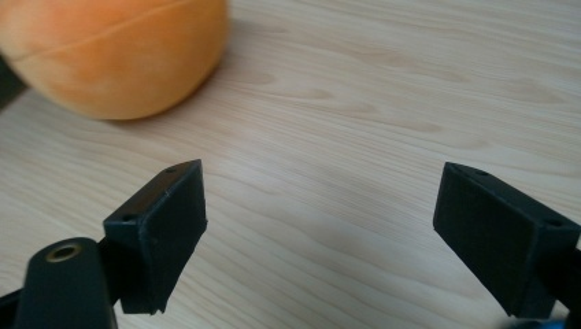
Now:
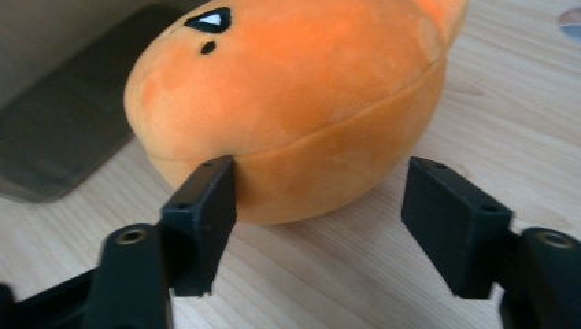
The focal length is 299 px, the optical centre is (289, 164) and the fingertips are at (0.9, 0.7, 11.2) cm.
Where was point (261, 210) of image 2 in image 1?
[96, 85]
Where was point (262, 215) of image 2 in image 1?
[103, 82]
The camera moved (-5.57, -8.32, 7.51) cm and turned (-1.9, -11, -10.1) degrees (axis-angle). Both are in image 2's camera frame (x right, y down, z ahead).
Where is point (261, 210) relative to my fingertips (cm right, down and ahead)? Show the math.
Match in image 1: (96, 85)
Lens distortion: small
Without the rotation = (96, 85) rotated by (1.9, 11, 10.1) degrees = (183, 57)
Parallax in y = 57 - 210 = -153 px
Pixels from centre = 57 - 164 = -107 px
Depth = (focal length * move down - pixels from centre * move ahead) / parallax = (299 * (-8.32) - (-107) * 7.51) / (-153) = (-2487.68 - (-803.57)) / (-153) = -1684.11 / (-153) = 11.0 cm
Right of the camera = (x - centre x) * depth / focal length = (261 - 289) * 11.0 / 299 = -1.0 cm
Down from the camera = (y - centre y) * depth / focal length = (210 - 164) * 11.0 / 299 = 1.7 cm
Offset = (right, down, depth) - fingertips = (-1.0, 1.7, 11.0) - (0.9, 0.7, 11.2) = (-1.9, 1.0, -0.2) cm
Between the fingers? yes
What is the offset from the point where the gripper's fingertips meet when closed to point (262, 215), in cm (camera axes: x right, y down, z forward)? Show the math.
Match in image 1: (103, 82)
Lens distortion: small
Without the rotation = (103, 82) rotated by (1.9, 11, 10.1) degrees = (189, 55)
Parallax in y = 55 - 215 = -160 px
Pixels from centre = 55 - 164 = -109 px
Depth = (focal length * move down - pixels from centre * move ahead) / parallax = (299 * (-8.32) - (-109) * 7.51) / (-160) = (-2487.68 - (-818.59)) / (-160) = -1669.09 / (-160) = 10.4 cm
Right of the camera = (x - centre x) * depth / focal length = (262 - 289) * 10.4 / 299 = -0.9 cm
Down from the camera = (y - centre y) * depth / focal length = (215 - 164) * 10.4 / 299 = 1.8 cm
Offset = (right, down, depth) - fingertips = (-0.9, 1.8, 10.4) - (0.9, 0.7, 11.2) = (-1.8, 1.1, -0.8) cm
Between the fingers? yes
